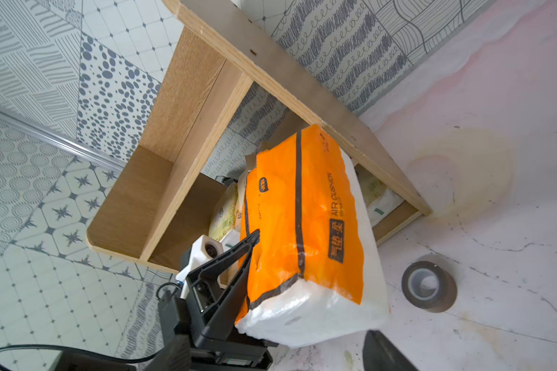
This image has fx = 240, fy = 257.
* **TCP to the grey tape roll along tool axis:** 17.3 cm
* **L/R of the grey tape roll w.r.t. gripper:** Right
